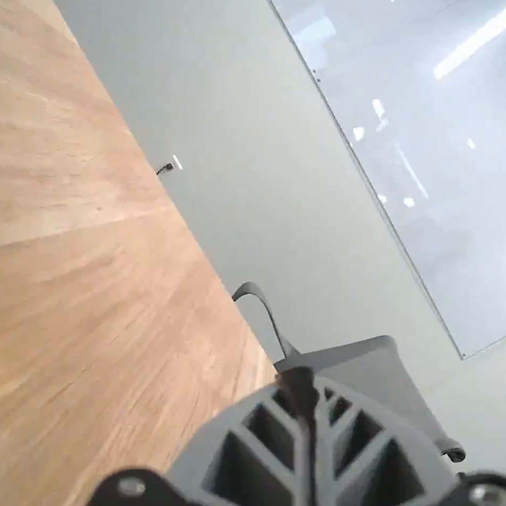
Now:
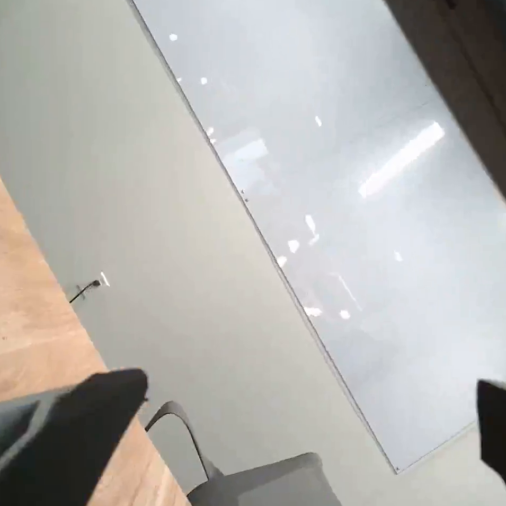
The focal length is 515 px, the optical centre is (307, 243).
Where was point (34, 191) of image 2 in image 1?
[101, 75]
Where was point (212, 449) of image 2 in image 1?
[289, 329]
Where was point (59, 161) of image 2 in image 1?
[124, 43]
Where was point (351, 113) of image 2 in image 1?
out of view
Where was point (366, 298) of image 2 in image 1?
[441, 185]
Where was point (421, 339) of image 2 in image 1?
[496, 228]
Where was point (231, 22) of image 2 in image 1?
out of view
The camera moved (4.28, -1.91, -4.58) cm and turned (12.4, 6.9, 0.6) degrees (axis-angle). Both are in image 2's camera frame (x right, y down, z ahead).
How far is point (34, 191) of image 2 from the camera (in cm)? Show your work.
Same point in image 1: (101, 75)
Lens distortion: too large to triangulate
Depth ≈ 223.1 cm
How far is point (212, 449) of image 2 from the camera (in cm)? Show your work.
Same point in image 1: (289, 329)
Lens distortion: too large to triangulate
Depth ≈ 224.3 cm
